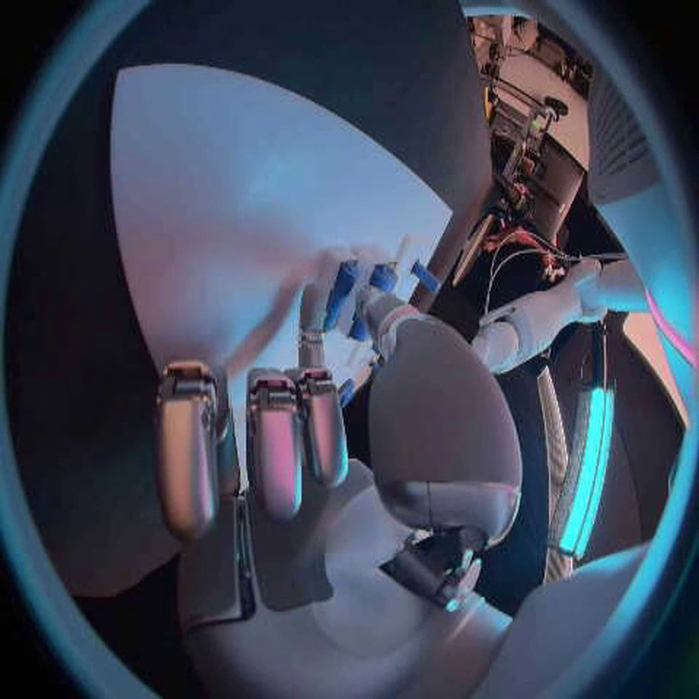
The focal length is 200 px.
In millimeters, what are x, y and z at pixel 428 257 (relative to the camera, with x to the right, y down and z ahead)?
(142, -123, 295)

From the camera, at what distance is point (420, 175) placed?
0.148m

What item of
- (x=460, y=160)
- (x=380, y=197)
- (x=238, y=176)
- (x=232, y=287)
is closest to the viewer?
(x=238, y=176)

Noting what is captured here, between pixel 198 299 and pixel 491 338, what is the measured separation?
0.464 m

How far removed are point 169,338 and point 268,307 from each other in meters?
0.060

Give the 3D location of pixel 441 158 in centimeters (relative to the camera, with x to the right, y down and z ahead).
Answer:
(10.5, -16.5, 15.6)

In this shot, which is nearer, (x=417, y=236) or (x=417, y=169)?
(x=417, y=169)

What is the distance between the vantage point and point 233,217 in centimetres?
7.0

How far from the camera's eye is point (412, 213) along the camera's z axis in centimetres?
17.6

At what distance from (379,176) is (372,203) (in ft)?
0.054

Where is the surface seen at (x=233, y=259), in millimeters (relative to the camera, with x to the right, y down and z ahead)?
(-53, -34, 81)

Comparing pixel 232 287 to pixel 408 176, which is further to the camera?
pixel 408 176

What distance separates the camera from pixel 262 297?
4.25 inches

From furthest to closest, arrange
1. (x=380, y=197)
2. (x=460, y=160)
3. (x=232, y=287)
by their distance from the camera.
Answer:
(x=460, y=160) → (x=380, y=197) → (x=232, y=287)

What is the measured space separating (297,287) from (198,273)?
0.211ft

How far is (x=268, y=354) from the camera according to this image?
0.463 feet

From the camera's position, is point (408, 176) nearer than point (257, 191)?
No

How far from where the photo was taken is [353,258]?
0.135 m

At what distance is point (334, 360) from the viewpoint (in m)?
0.242

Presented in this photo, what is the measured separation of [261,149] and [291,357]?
12.9cm

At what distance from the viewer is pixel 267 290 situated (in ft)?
0.352

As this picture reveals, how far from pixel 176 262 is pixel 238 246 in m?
0.029

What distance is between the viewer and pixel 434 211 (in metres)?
0.214
